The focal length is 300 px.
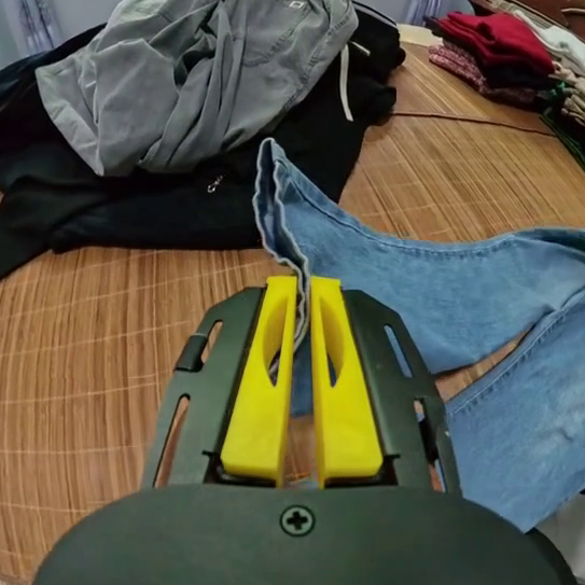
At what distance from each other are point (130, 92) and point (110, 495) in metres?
0.47

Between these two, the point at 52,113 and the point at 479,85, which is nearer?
the point at 52,113

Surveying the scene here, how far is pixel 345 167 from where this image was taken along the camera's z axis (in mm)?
440

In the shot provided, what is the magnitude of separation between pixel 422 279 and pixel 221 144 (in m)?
0.31

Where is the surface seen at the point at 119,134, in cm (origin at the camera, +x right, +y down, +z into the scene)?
(-21.7, -19.5, 31.3)

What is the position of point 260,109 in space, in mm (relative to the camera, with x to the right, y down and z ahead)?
(-46, -254, 378)

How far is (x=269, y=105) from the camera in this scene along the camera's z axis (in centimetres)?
38.0

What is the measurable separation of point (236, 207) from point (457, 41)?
0.90 metres

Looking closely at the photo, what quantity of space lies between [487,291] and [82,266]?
540mm

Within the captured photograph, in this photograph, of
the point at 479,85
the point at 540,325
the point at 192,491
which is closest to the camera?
the point at 192,491

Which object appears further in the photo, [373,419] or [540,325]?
[540,325]

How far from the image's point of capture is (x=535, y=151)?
0.56m

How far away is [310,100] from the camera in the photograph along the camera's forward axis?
1.432 ft

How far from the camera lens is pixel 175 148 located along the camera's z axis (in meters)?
0.34

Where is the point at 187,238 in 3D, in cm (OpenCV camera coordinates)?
(-13.0, -6.6, 36.1)

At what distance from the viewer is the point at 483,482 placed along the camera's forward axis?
0.24m

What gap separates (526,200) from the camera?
0.47 meters

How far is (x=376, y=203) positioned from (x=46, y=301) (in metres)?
0.48

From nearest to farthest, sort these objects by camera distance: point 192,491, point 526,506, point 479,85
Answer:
point 192,491 → point 526,506 → point 479,85

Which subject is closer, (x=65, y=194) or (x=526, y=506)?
(x=526, y=506)

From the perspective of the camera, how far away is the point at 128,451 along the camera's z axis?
254mm

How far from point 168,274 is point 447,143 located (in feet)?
1.86

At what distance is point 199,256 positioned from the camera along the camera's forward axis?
36.9cm
